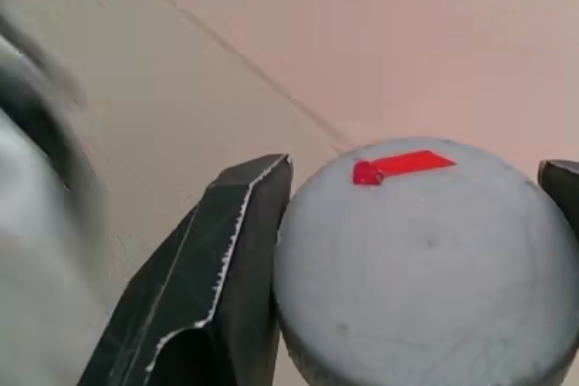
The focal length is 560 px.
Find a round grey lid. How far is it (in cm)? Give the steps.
Location: (430, 277)
Opposite edges: (285, 214), (572, 357)
Size in pixels = sqrt((572 - 285)^2 + (357 - 214)^2) = 321 px
Real size ≈ 4.5 cm
Depth = focal length * real size / size in pixels = 560 * 4.5 / 321 = 7.9 cm
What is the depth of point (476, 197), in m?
0.088
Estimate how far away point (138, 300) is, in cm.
6.1
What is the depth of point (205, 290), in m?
0.061
